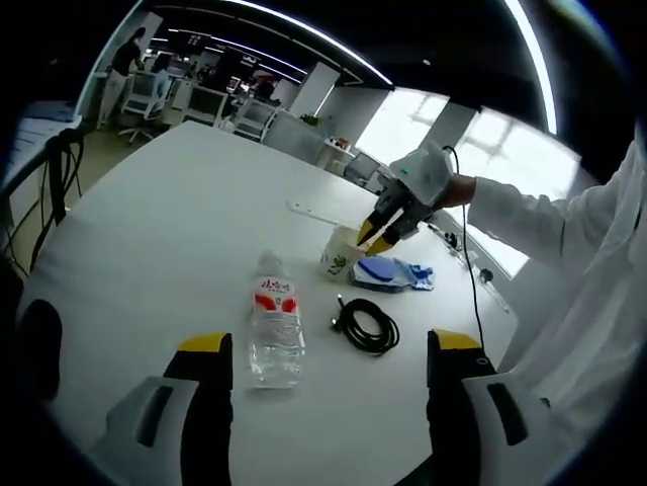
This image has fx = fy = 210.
Planning a pinch grasp: is the paper cup narrower than the 30 mm finger gap?
Answer:
No
Distance between the paper cup located at 342,253 and the thin white strip located at 360,60 please
Answer:
4625 mm
Tell me the actual length of the paper cup.
Answer:
103 mm
How much distance separates the camera from the thin white strip located at 360,60?
Answer:
3128 mm
